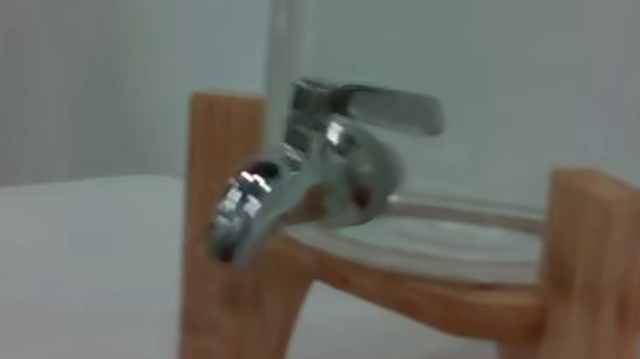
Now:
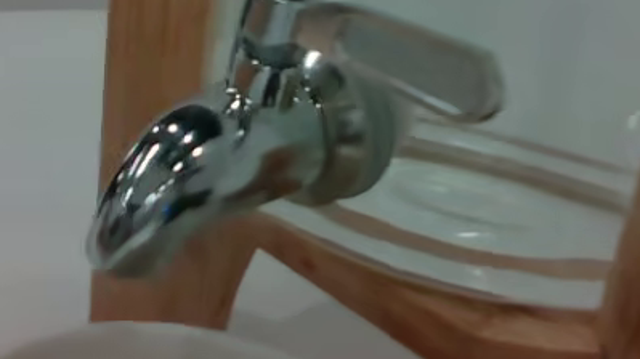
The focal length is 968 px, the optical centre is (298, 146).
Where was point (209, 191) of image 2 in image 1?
[272, 211]
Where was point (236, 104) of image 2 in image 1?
[288, 156]
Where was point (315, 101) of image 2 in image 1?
[338, 157]
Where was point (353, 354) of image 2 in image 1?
out of view
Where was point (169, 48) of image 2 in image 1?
[233, 150]
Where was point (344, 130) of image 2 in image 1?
[356, 175]
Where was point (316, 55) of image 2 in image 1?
[333, 127]
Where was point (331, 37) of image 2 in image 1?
[341, 115]
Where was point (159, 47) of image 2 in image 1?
[226, 150]
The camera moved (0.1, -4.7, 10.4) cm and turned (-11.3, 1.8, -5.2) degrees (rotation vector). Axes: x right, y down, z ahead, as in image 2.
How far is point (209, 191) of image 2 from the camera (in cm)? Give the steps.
Match in image 1: (272, 211)
Lens distortion: small
Without the rotation = (272, 211) rotated by (11.3, -1.8, 5.2) degrees = (244, 15)
Parallax in y = 15 - 191 = -176 px
Pixels from centre = 15 - 146 = -131 px
Depth = (focal length * move down - pixels from centre * move ahead) / parallax = (968 * (-4.7) - (-131) * 10.4) / (-176) = (-4549.6 - (-1362.4)) / (-176) = -3187.2 / (-176) = 18.1 cm
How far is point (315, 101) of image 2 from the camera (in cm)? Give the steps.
Match in image 1: (338, 157)
Lens distortion: small
Without the rotation = (338, 157) rotated by (11.3, -1.8, 5.2) degrees = (316, -33)
Parallax in y = -33 - 101 = -134 px
Pixels from centre = -33 - 146 = -179 px
Depth = (focal length * move down - pixels from centre * move ahead) / parallax = (968 * (-4.7) - (-179) * 10.4) / (-134) = (-4549.6 - (-1861.6)) / (-134) = -2688 / (-134) = 20.1 cm
